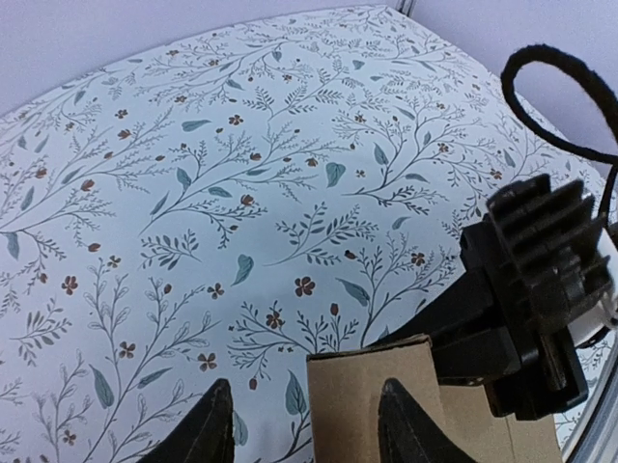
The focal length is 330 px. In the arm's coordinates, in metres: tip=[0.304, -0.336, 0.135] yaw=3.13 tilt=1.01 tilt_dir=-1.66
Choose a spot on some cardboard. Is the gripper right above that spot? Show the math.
Cardboard: at (346, 380)
Where the gripper would land: (281, 405)
Error right in the picture ≈ 0.018 m
Error up in the picture ≈ 0.008 m
Picture right, in the arm's axes = (cos(yaw), sin(yaw)) = (cos(3.13), sin(3.13)) = (-1.000, 0.012)
Picture up, in the arm's axes = (-sin(yaw), cos(yaw)) = (-0.012, -1.000)
Move = error right × picture right + error up × picture up = 0.018 × (-1.000, 0.012) + 0.008 × (-0.012, -1.000) = (-0.018, -0.008) m
Target = tip + move = (0.304, -0.336) + (-0.018, -0.008) = (0.286, -0.344) m
Length of the move = √((-0.018)² + (-0.008)²) = 0.01970 m
Lined up (within 0.02 m)? 0.01970 < 0.02, so yes
